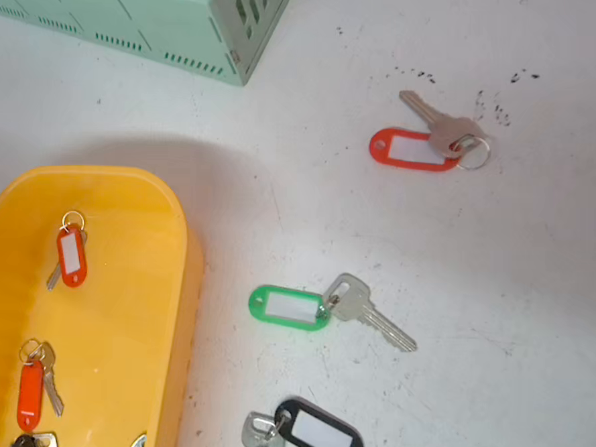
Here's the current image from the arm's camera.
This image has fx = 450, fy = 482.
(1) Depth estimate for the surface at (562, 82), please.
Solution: 31 cm.
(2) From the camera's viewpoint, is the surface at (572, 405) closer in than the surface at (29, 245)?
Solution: Yes.
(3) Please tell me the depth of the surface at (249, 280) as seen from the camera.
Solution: 31 cm.
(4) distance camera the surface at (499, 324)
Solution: 28 cm.
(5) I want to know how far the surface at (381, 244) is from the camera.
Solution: 30 cm.
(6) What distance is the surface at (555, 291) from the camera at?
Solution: 29 cm.
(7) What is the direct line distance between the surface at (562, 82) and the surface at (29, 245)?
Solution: 36 cm.
